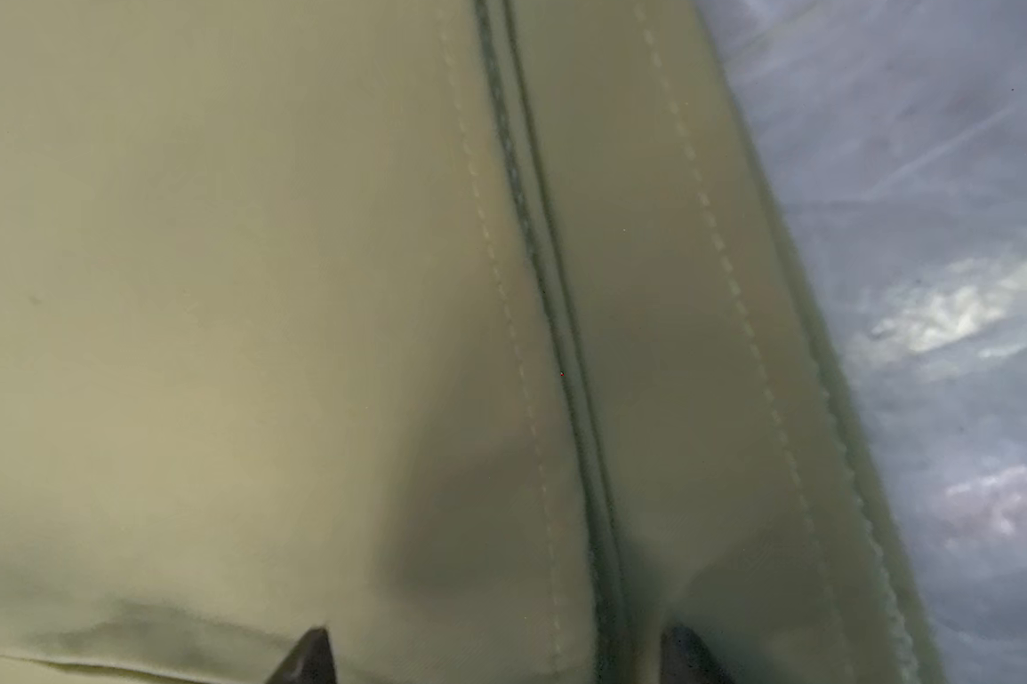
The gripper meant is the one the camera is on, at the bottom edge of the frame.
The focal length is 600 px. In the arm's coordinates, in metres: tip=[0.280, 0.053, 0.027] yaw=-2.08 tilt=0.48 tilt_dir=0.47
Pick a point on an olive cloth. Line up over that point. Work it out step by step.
Olive cloth: pixel (236, 292)
Going straight down, the gripper lands at: (521, 603)
Error right in the picture ≈ -0.048 m
Error up in the picture ≈ 0.052 m
Picture right, in the arm's axes = (cos(yaw), sin(yaw)) = (cos(-2.08), sin(-2.08)) = (-0.487, -0.873)
Picture up, in the arm's axes = (-sin(yaw), cos(yaw)) = (0.873, -0.487)
Move = error right * picture right + error up * picture up = -0.048 * (-0.487, -0.873) + 0.052 * (0.873, -0.487) = (0.069, 0.017) m
Goal = tip + move = (0.280, 0.053) + (0.069, 0.017) = (0.349, 0.070) m
Length of the move = sqrt(0.069^2 + 0.017^2) = 0.071 m
Already lined up (within 0.02 m)? 0.071 >= 0.02, so no
